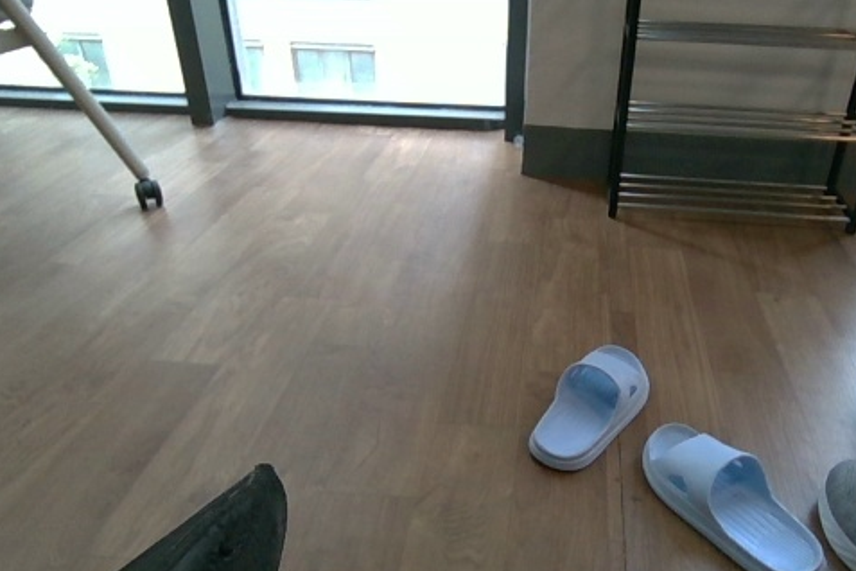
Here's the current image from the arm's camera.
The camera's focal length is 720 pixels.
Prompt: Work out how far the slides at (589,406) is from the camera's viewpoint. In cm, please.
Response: 85.4 centimetres

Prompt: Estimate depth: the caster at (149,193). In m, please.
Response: 1.496 metres

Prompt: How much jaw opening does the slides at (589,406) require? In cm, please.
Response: 9.9 centimetres

